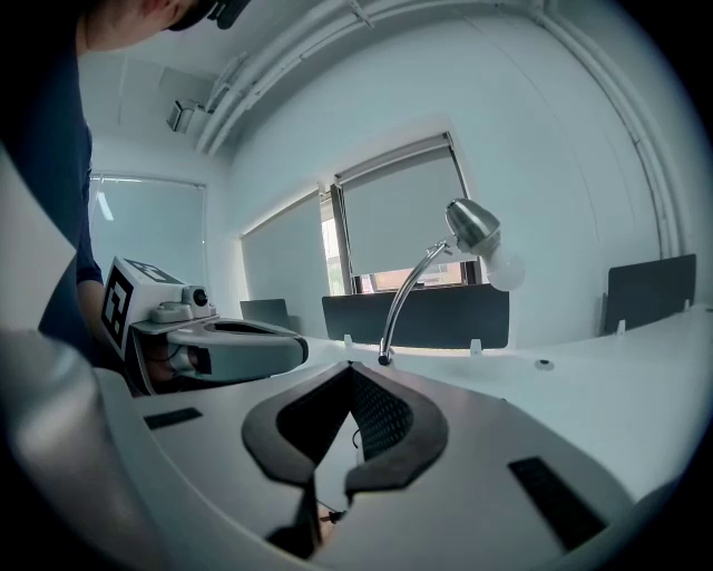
Q1. Between point (425,357) and point (374,347), how far is it?
A: 12.5 cm
B: 3.3 cm
C: 24.4 cm
D: 6.4 cm
A1. C

Q2. For point (425,357) and point (218,296), which is farther from the camera?
A: point (425,357)
B: point (218,296)
A2. B

Q3. How far is point (284,326) from me, looking through this camera?
A: 240.5 cm
B: 111.4 cm
C: 51.6 cm
A3. B

Q4. How far from the camera would you say point (466,352) is?
A: 25.8 cm
B: 78.9 cm
C: 54.3 cm
D: 37.4 cm
A4. C

Q5. distance camera point (367,194)
A: 47.4 cm
B: 95.8 cm
C: 194.0 cm
D: 23.4 cm
A5. B

Q6. How far does point (374,347) lie from the point of view of this shot?
A: 76.0 cm
B: 49.4 cm
A6. A

Q7. What depth would a depth sensor at the camera report for point (284,172)?
A: 165.4 cm
B: 110.9 cm
A7. B

